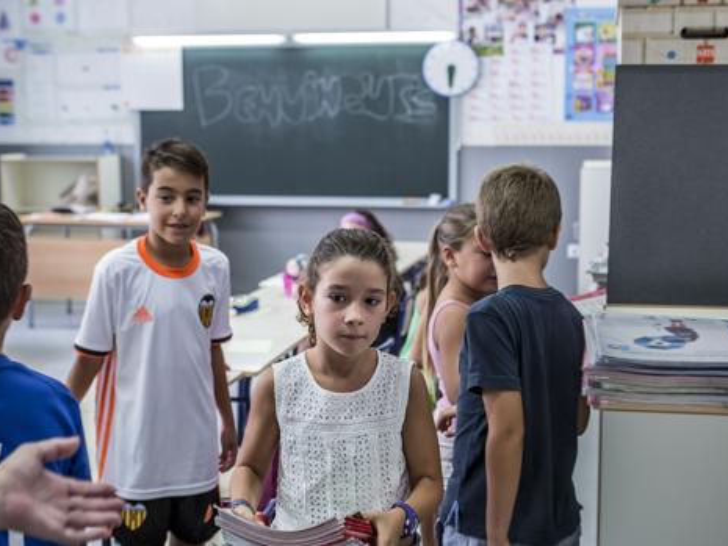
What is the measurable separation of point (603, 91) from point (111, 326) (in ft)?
17.4

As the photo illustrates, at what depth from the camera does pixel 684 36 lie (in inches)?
96.9

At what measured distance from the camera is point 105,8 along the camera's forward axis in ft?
25.1

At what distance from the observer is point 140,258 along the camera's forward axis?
95.7 inches

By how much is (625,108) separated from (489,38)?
5.14 meters

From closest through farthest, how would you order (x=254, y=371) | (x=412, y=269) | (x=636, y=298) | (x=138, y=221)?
(x=636, y=298), (x=254, y=371), (x=412, y=269), (x=138, y=221)

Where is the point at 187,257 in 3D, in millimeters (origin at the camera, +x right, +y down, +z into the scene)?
(-433, -38, 2495)

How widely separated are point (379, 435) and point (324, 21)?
5616 millimetres

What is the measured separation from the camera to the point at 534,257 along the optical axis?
1868 millimetres

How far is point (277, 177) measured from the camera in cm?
744

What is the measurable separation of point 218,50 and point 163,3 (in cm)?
62

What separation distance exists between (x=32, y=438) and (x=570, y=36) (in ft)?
20.3

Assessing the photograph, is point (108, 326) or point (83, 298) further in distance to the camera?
point (83, 298)

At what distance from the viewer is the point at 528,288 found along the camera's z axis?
1.84 m

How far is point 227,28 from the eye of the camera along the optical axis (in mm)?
7102

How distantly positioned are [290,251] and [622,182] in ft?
18.2

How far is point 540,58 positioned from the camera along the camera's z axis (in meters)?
7.07

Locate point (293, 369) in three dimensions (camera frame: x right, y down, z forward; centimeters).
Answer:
(-12, 17, 179)

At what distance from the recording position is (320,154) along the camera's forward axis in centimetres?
735

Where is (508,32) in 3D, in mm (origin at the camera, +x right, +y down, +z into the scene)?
(990, -1659, 7079)

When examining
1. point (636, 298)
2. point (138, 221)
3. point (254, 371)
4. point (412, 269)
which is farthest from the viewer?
point (138, 221)

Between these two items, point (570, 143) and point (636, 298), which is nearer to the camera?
point (636, 298)
